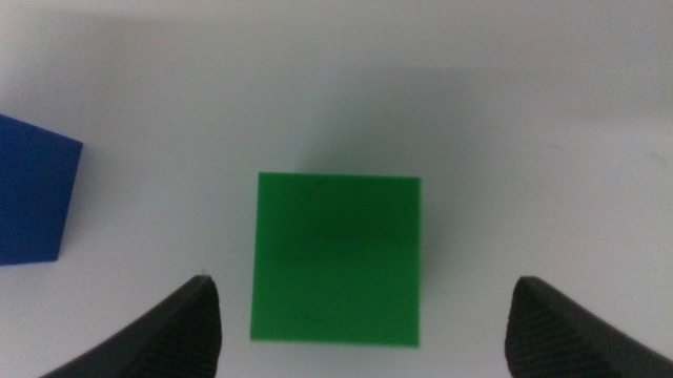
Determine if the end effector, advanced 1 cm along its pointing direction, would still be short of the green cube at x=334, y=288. Yes.
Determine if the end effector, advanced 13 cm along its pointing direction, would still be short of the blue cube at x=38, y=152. No.
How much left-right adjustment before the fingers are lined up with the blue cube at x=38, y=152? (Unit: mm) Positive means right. -111
